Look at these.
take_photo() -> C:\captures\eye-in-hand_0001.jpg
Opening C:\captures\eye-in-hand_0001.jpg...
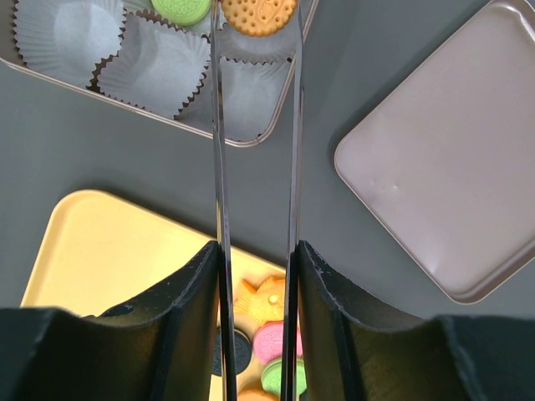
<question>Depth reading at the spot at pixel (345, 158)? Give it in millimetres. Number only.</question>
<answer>264</answer>
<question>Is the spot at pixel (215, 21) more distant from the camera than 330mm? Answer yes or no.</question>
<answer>no</answer>
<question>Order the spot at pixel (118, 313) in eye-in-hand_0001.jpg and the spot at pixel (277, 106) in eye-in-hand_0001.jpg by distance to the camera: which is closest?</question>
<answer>spot at pixel (118, 313) in eye-in-hand_0001.jpg</answer>
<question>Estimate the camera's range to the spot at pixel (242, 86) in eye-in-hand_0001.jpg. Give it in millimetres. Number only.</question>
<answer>246</answer>
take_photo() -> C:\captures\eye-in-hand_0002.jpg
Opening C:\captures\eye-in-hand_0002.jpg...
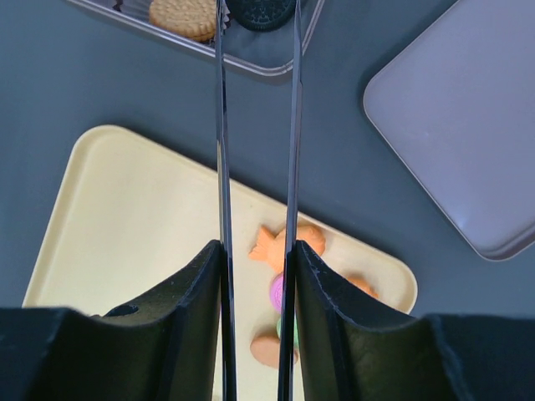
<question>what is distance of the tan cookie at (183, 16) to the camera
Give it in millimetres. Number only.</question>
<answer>214</answer>
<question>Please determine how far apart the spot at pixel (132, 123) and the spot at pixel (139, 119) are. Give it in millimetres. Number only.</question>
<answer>7</answer>
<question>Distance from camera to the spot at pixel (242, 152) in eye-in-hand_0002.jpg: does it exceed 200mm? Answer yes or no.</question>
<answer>yes</answer>
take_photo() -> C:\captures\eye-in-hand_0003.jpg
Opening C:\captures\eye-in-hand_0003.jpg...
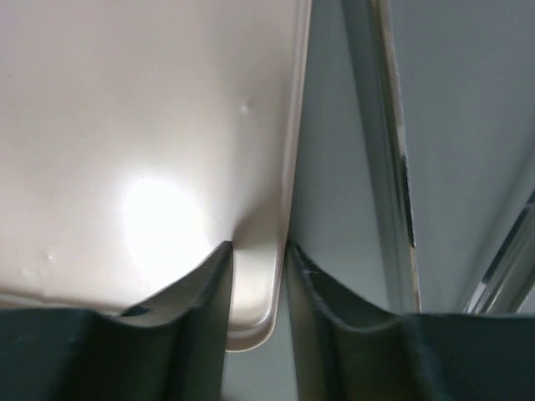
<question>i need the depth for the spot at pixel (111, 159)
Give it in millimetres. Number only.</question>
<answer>145</answer>
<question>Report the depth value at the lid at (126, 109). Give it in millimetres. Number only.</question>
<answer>137</answer>
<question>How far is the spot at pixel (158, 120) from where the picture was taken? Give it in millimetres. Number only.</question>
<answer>137</answer>
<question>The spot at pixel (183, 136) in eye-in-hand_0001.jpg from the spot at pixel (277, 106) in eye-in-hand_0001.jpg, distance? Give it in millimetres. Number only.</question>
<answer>79</answer>
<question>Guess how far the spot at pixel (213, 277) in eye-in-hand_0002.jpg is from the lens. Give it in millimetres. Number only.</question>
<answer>109</answer>
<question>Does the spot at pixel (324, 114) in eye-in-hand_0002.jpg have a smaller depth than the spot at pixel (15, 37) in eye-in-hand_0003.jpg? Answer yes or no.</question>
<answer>no</answer>
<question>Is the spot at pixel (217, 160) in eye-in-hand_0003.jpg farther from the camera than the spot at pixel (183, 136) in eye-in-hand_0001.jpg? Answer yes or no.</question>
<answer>no</answer>
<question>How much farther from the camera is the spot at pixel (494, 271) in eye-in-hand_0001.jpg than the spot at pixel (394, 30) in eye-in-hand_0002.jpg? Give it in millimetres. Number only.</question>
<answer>47</answer>
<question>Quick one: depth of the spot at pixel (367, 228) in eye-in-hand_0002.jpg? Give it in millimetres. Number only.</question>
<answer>276</answer>
